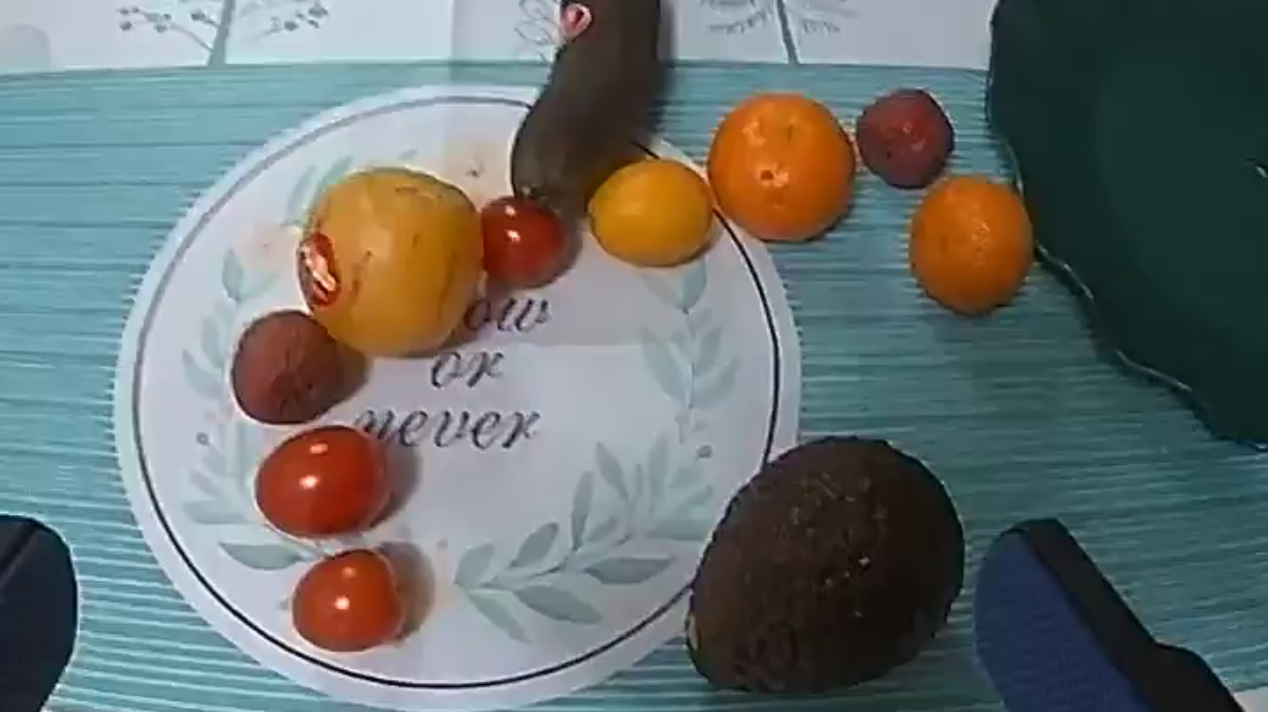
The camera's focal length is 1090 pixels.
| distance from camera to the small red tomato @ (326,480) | 27.0 cm |
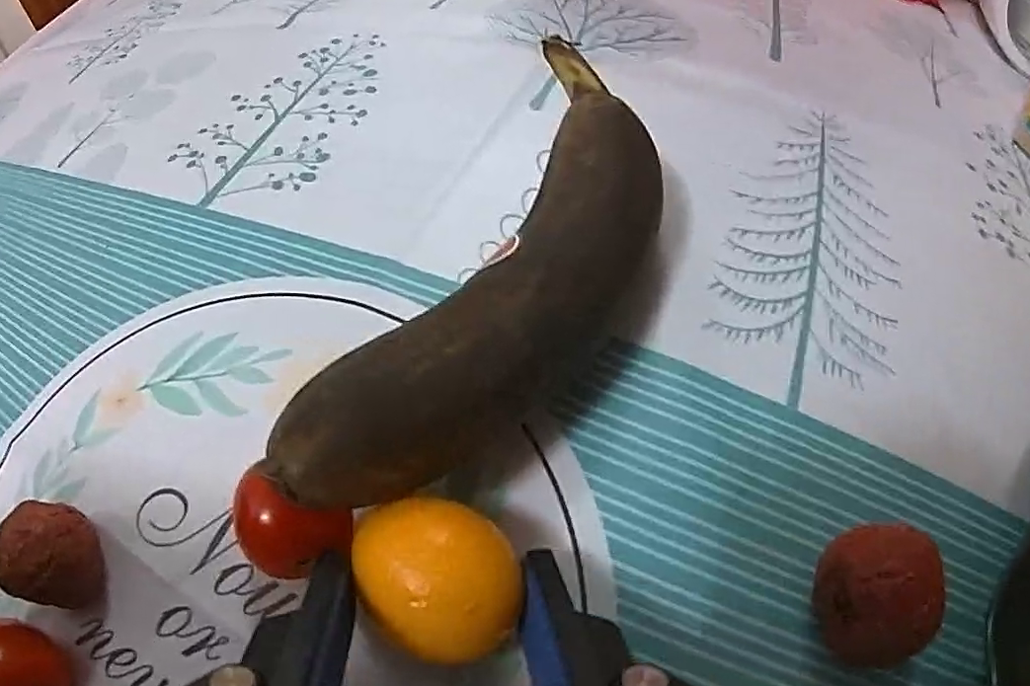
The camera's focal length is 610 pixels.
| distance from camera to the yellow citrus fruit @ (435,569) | 10.4 cm |
